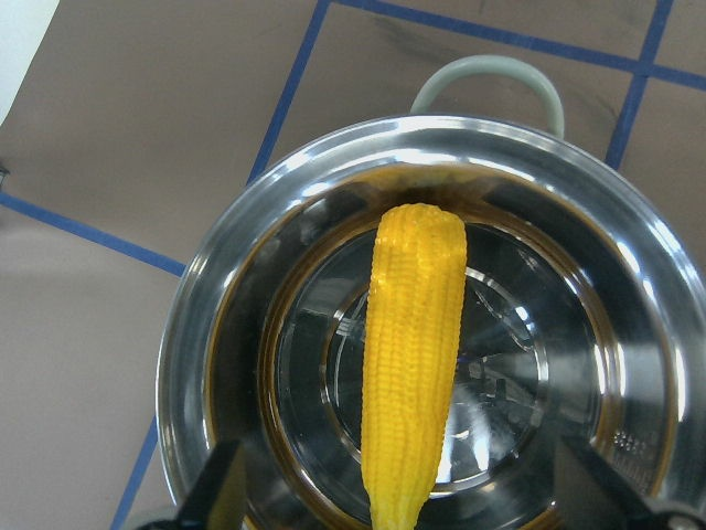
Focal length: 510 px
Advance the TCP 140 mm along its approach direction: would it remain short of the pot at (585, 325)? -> no
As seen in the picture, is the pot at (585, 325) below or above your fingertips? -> above
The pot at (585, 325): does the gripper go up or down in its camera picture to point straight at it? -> up
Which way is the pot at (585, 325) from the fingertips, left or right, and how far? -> 107 mm to the right
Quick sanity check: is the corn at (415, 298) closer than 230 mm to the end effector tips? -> yes
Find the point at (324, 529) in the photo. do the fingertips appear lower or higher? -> higher
